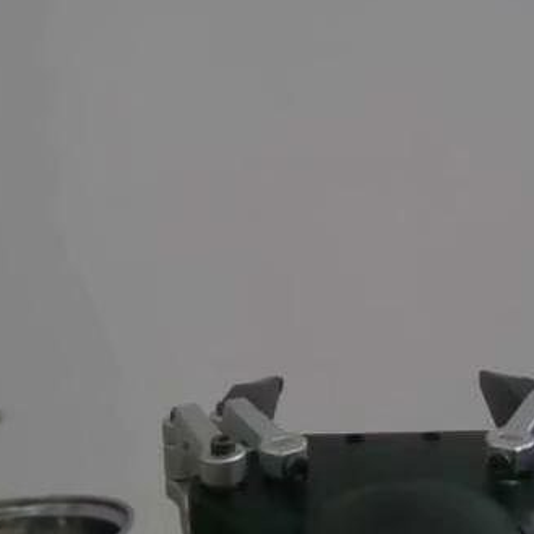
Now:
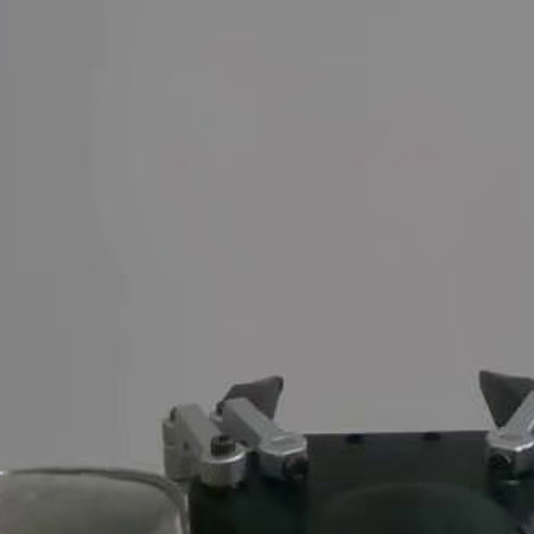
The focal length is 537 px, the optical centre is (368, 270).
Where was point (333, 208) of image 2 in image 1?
[287, 226]
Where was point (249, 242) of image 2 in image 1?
[203, 263]
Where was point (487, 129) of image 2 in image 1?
[435, 144]
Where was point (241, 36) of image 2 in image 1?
[189, 59]
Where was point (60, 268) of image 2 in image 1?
[6, 297]
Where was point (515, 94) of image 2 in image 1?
[460, 110]
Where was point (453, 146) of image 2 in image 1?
[403, 162]
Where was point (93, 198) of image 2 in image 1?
[40, 224]
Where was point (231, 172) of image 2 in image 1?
[183, 193]
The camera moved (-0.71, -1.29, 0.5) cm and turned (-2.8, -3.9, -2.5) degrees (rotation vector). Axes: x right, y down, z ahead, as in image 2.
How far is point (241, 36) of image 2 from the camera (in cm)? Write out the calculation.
Same point in image 1: (189, 59)
Lens distortion: small
With the camera's turn undone = (189, 59) rotated by (2.8, 3.9, 2.5) degrees = (235, 26)
Shift in y = 26 - 36 = -10 px
Pixels from centre = 26 - 270 = -244 px
Depth = (focal length · move down - pixels from centre · move ahead) / shift = (537 · (-1.29) - (-244) · 0.5) / (-10) = (-692.73 - (-122)) / (-10) = -570.73 / (-10) = 57.1 cm
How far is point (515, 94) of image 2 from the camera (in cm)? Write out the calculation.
Same point in image 1: (460, 110)
Lens distortion: small
With the camera's turn undone = (460, 110) rotated by (2.8, 3.9, 2.5) degrees = (508, 84)
Shift in y = 84 - 94 = -10 px
Pixels from centre = 84 - 270 = -186 px
Depth = (focal length · move down - pixels from centre · move ahead) / shift = (537 · (-1.29) - (-186) · 0.5) / (-10) = (-692.73 - (-93)) / (-10) = -599.73 / (-10) = 60.0 cm
